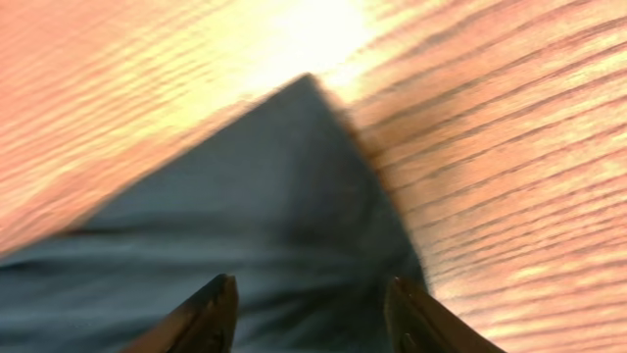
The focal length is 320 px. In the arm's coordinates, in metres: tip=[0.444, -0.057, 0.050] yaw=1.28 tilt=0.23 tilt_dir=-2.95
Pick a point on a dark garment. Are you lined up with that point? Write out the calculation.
Dark garment: at (265, 210)
Where the gripper would land: (324, 223)
Error right in the image ≈ -0.028 m
Error up in the image ≈ 0.004 m
Image right, in the arm's axes = (cos(yaw), sin(yaw)) = (cos(1.28), sin(1.28)) = (0.287, 0.958)
Image up, in the arm's axes = (-sin(yaw), cos(yaw)) = (-0.958, 0.287)
Move = error right × image right + error up × image up = -0.028 × (0.287, 0.958) + 0.004 × (-0.958, 0.287) = (-0.012, -0.026) m
New position = tip + move = (0.444, -0.057) + (-0.012, -0.026) = (0.432, -0.083) m
Length of the move = √((-0.012)² + (-0.026)²) = 0.029 m
Lined up (within 0.02 m)? 0.029 ≥ 0.02, so no
